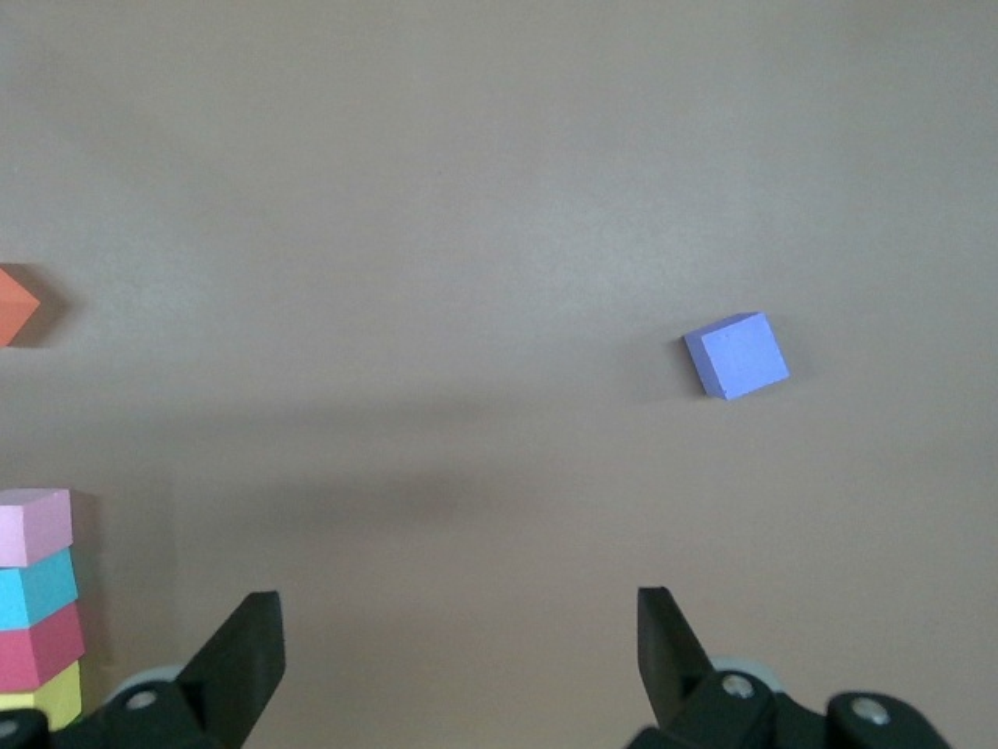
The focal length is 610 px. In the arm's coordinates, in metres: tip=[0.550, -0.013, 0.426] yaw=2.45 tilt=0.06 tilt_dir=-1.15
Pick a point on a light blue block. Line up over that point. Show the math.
Light blue block: at (736, 354)
Going straight down, the gripper lands at: (513, 400)
Error right in the picture ≈ 0.195 m
Error up in the picture ≈ 0.046 m
Picture right, in the arm's axes = (cos(yaw), sin(yaw)) = (cos(2.45), sin(2.45)) = (-0.770, 0.638)
Picture up, in the arm's axes = (-sin(yaw), cos(yaw)) = (-0.638, -0.770)
Move = error right × picture right + error up × picture up = 0.195 × (-0.770, 0.638) + 0.046 × (-0.638, -0.770) = (-0.179, 0.089) m
Goal = tip + move = (0.550, -0.013) + (-0.179, 0.089) = (0.371, 0.076) m
Distance to move = √((-0.179)² + 0.089²) = 0.200 m
Lined up to begin with (within 0.02 m)? 0.200 ≥ 0.02, so no
